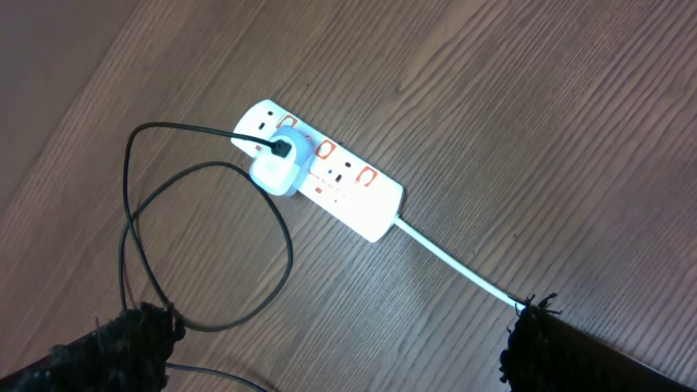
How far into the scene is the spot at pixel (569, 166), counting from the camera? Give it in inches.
13.6 in
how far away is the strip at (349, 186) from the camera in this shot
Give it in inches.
14.5 in
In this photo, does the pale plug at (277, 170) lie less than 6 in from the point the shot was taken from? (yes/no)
no
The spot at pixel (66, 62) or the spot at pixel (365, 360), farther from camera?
the spot at pixel (66, 62)
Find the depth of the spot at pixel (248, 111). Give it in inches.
15.9 in
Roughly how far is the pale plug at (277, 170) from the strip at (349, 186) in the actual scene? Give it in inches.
3.0 in
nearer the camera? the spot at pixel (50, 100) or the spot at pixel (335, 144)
the spot at pixel (335, 144)
